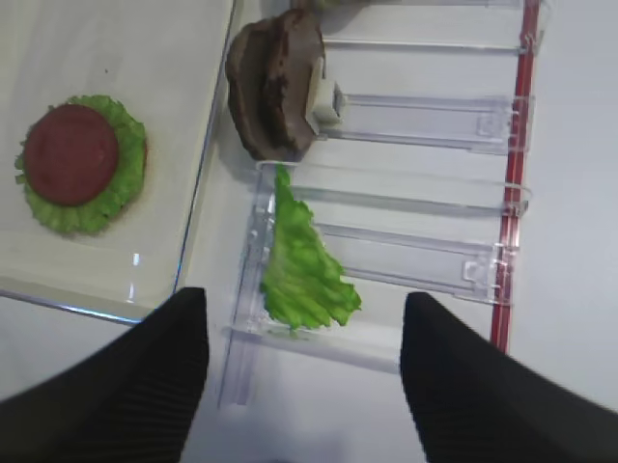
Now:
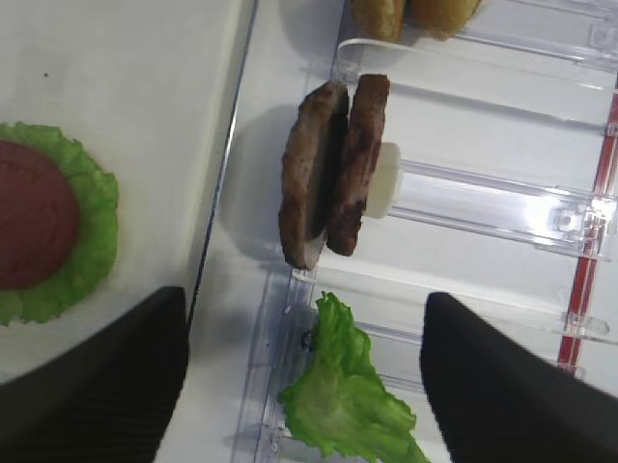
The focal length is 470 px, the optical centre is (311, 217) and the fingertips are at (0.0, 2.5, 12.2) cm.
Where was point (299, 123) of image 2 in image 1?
[238, 33]
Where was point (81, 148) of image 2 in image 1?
[123, 108]
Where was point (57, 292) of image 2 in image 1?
[102, 208]
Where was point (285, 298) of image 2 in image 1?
[265, 210]
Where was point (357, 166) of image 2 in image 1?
[274, 52]
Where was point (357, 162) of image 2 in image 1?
[274, 49]
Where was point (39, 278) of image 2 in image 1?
[90, 196]
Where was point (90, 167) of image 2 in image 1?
[127, 119]
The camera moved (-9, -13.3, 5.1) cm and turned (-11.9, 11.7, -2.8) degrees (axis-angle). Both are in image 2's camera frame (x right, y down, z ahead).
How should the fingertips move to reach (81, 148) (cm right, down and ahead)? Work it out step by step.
Same point in image 1: (123, 108)
Lens distortion: small
Without the rotation = (123, 108) rotated by (11.9, -11.7, 2.8) degrees = (-13, -36)
Parallax in y = -36 - 148 = -184 px
Pixels from centre = -36 - 217 = -253 px
Depth = (focal length × move down - pixels from centre × move ahead) / parallax = (470 × (-13.3) - (-253) × 5.1) / (-184) = (-6251 - (-1290.3)) / (-184) = -4960.7 / (-184) = 27.0 cm
Right of the camera = (x - centre x) × depth / focal length = (81 - 311) × 27.0 / 470 = -13.2 cm
Down from the camera = (y - centre y) × depth / focal length = (148 - 217) × 27.0 / 470 = -4.0 cm
Offset = (right, down, depth) - fingertips = (-13.2, -4.0, 27.0) - (0.0, 2.5, 12.2) = (-13.2, -6.5, 14.8) cm
Between the fingers? no
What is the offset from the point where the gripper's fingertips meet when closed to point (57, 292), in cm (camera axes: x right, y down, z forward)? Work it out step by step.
Same point in image 1: (102, 208)
Lens distortion: small
Without the rotation = (102, 208) rotated by (11.9, -11.7, 2.8) degrees = (-32, 86)
Parallax in y = 86 - 292 = -206 px
Pixels from centre = 86 - 217 = -131 px
Depth = (focal length × move down - pixels from centre × move ahead) / parallax = (470 × (-13.3) - (-131) × 5.1) / (-206) = (-6251 - (-668.1)) / (-206) = -5582.9 / (-206) = 27.1 cm
Right of the camera = (x - centre x) × depth / focal length = (57 - 311) × 27.1 / 470 = -14.6 cm
Down from the camera = (y - centre y) × depth / focal length = (292 - 217) × 27.1 / 470 = 4.3 cm
Offset = (right, down, depth) - fingertips = (-14.6, 4.3, 27.1) - (0.0, 2.5, 12.2) = (-14.6, 1.8, 14.9) cm
Between the fingers? no
